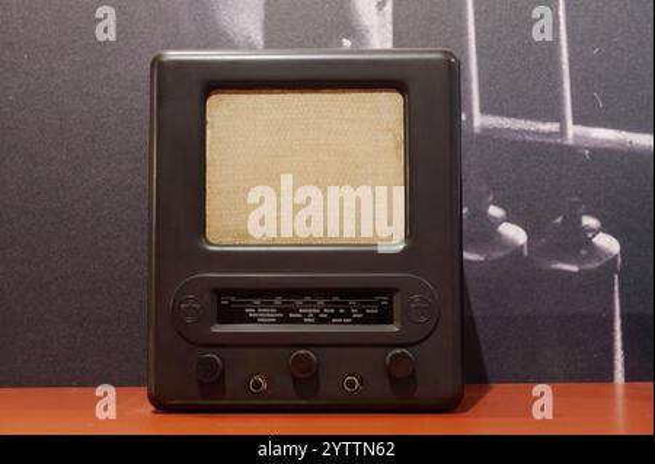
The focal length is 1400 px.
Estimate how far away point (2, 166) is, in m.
1.835
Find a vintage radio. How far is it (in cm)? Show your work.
Pixel: (306, 230)
Edge pixels: (303, 408), (306, 53)
Size in the image = √((306 − 303)² + (408 − 53)²) = 355 px
Actual size ≈ 38.5 cm
Distance = focal length × actual size / size in the image = 1400 × 38.5 / 355 = 151.8 cm
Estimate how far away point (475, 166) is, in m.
1.834
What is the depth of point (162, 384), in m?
1.509
